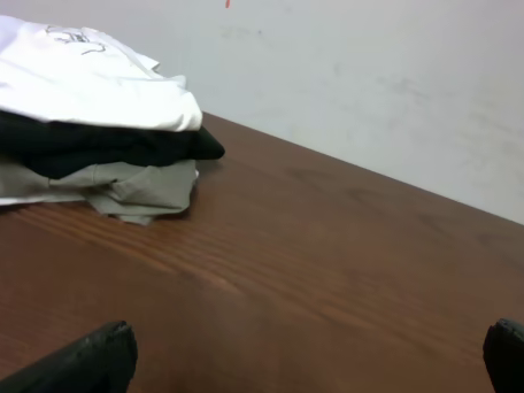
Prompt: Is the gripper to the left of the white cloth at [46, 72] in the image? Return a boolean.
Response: False

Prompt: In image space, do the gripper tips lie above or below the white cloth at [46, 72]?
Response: Below

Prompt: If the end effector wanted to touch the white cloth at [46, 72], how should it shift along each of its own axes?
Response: Left 21.8cm, up 3.8cm, forward 24.8cm

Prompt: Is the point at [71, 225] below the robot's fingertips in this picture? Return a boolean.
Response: False

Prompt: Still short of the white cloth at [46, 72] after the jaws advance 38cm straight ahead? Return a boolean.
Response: False

